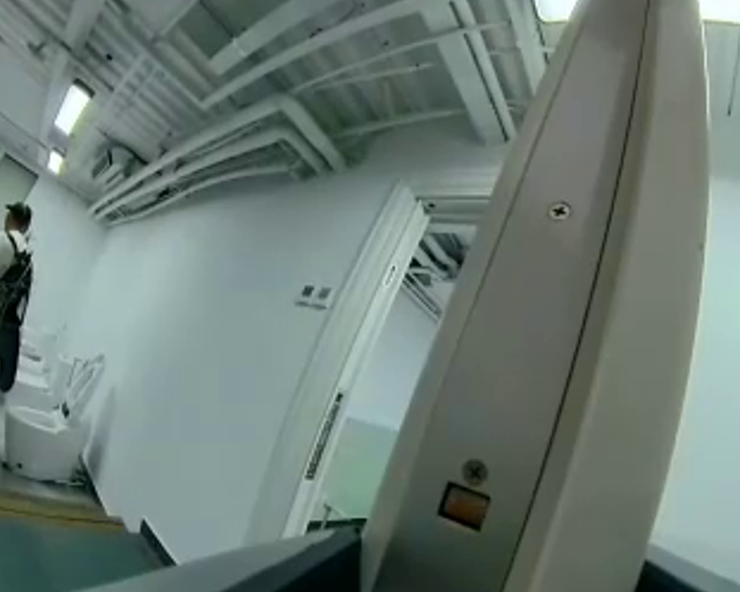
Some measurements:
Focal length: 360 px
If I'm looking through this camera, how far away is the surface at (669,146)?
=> 0.08 meters
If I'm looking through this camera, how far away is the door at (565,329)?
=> 0.08 meters
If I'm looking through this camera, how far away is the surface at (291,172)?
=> 2.39 meters
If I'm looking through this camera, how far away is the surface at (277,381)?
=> 1.70 meters
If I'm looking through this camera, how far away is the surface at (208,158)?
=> 2.84 meters
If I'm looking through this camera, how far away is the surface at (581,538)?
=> 0.05 meters
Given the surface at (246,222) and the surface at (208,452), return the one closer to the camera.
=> the surface at (208,452)
